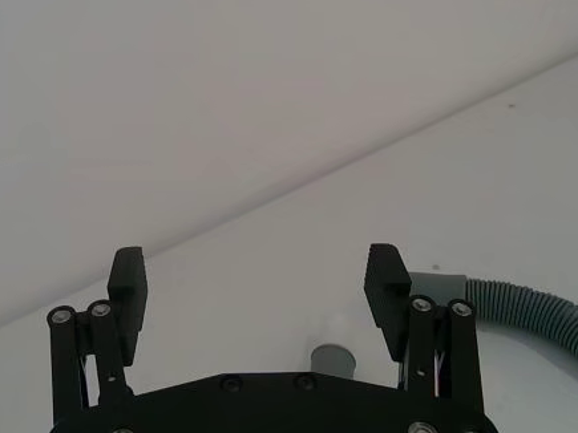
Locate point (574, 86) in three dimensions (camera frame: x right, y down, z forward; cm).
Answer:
(32.0, -14.6, 61.4)

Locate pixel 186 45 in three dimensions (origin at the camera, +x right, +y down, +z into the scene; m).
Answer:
(-0.076, -0.126, 0.377)

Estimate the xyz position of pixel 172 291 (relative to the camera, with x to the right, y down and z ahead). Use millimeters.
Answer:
(-79, 50, 347)

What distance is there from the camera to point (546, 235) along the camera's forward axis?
38.1 cm

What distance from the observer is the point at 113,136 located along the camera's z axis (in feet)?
1.22

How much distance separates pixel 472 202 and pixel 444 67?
20.1 centimetres

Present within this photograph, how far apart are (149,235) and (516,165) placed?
1.042 ft

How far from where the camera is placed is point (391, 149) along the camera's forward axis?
505 mm

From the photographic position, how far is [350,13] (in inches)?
18.15

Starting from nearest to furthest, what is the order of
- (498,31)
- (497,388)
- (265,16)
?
(497,388), (265,16), (498,31)

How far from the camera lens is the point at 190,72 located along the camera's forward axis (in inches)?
15.30

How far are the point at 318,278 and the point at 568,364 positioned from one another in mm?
146

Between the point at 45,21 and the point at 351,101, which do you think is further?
the point at 351,101

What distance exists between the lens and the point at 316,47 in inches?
17.86

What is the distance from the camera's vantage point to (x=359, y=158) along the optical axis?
494mm

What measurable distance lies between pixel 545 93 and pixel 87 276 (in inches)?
20.42

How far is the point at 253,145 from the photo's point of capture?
448 millimetres

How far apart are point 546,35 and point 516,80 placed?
6.5cm

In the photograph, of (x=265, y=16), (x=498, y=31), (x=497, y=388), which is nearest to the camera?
(x=497, y=388)

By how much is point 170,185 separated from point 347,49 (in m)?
0.20

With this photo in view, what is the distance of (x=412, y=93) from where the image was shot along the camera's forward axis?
0.55m

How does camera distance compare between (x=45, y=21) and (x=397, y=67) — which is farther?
(x=397, y=67)
